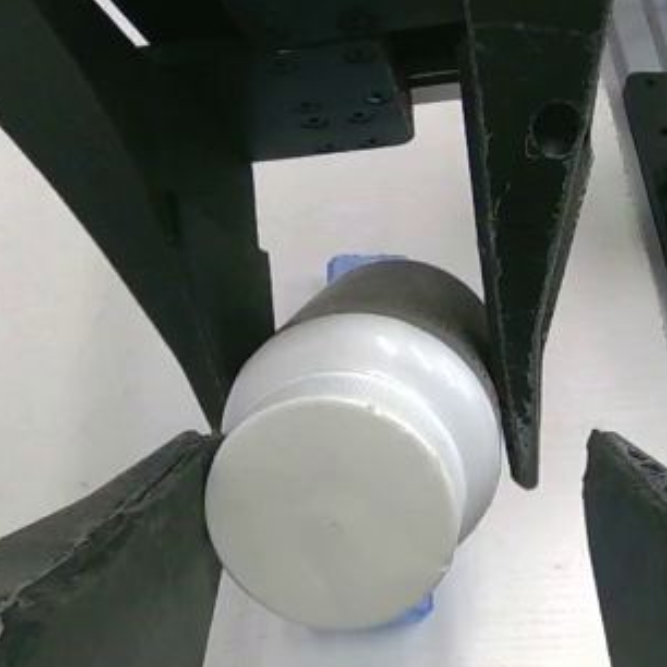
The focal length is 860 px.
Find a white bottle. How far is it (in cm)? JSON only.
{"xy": [354, 474], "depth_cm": 12.6}
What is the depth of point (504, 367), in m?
0.158
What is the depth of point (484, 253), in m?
0.147
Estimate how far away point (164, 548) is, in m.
0.110
